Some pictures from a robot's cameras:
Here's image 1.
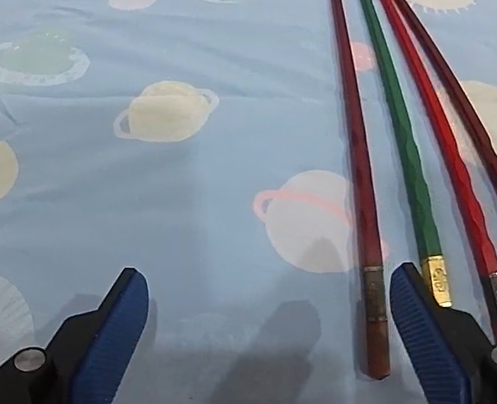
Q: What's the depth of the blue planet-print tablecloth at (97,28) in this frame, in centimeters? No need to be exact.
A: 21 cm
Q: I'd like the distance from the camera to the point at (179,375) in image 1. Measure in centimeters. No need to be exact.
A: 14 cm
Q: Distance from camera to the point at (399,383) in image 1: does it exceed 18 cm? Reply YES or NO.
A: NO
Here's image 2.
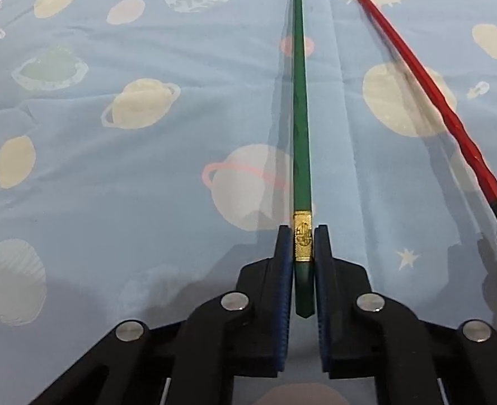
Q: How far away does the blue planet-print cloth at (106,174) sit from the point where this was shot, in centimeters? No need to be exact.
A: 17 cm
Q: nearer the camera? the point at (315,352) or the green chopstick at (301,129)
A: the point at (315,352)
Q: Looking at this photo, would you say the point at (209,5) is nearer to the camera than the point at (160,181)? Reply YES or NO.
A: NO
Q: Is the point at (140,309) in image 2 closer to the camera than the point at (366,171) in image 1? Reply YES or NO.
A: YES
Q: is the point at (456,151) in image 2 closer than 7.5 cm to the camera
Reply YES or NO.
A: NO
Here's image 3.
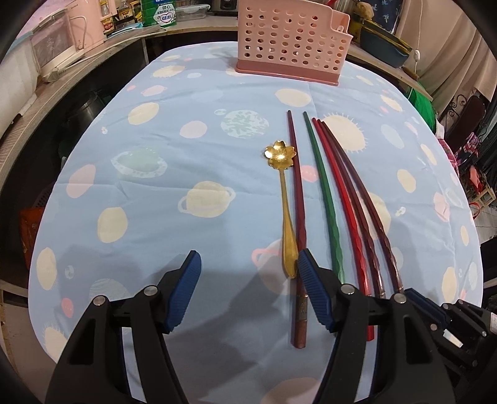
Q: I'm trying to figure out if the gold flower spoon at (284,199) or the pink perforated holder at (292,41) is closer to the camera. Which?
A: the gold flower spoon
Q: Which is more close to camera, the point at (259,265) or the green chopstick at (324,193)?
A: the point at (259,265)
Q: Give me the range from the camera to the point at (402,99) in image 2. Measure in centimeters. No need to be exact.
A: 16 cm
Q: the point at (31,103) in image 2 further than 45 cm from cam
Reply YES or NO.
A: NO
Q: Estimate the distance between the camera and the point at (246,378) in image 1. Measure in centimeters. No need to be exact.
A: 14 cm
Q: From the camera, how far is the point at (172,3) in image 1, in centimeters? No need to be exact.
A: 21 cm
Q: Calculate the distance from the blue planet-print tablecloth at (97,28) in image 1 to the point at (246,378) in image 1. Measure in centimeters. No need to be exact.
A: 18 cm
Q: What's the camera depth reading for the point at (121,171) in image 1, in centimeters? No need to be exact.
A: 17 cm
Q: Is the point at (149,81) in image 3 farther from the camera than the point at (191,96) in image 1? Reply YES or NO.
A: YES
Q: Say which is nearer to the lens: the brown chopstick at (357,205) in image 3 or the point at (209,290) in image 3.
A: the point at (209,290) in image 3
